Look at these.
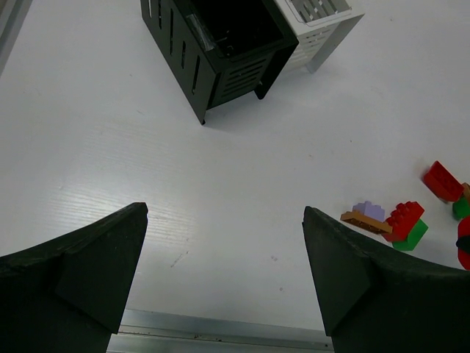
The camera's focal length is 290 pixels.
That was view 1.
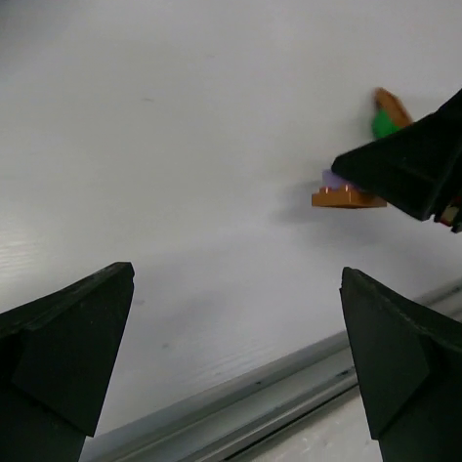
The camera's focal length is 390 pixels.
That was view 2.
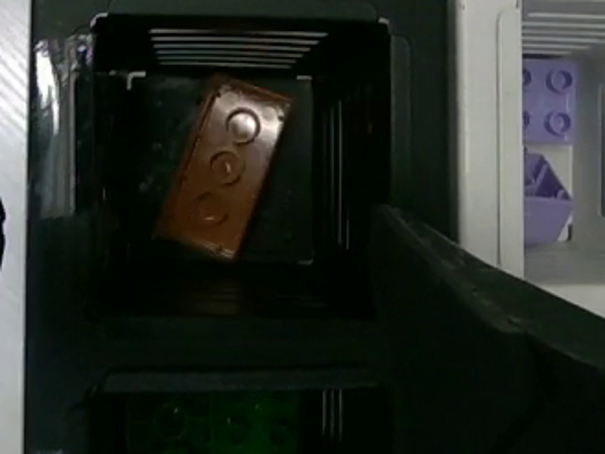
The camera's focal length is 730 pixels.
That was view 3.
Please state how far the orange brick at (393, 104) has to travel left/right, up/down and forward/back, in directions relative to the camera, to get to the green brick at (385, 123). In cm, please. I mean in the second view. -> Left 1.4 centimetres, down 2.6 centimetres and back 1.3 centimetres
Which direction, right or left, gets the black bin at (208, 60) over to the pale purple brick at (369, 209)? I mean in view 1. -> Right
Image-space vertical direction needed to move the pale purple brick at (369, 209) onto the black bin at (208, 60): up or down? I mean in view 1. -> Up
